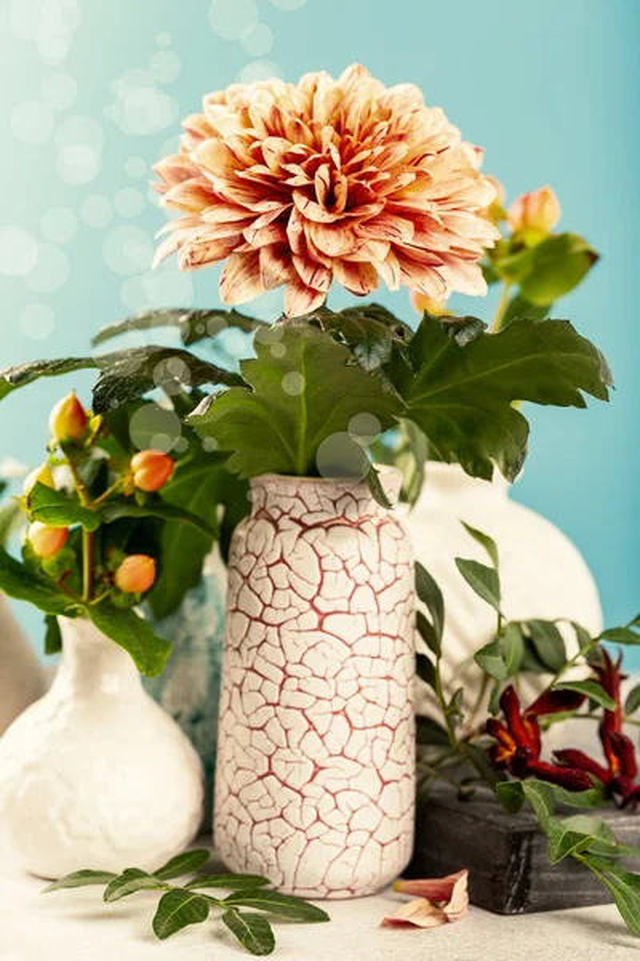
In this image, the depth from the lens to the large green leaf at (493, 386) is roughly 60.0 cm.
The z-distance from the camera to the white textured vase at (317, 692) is 60.0 cm.
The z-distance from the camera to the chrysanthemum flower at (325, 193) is 56.9 cm.
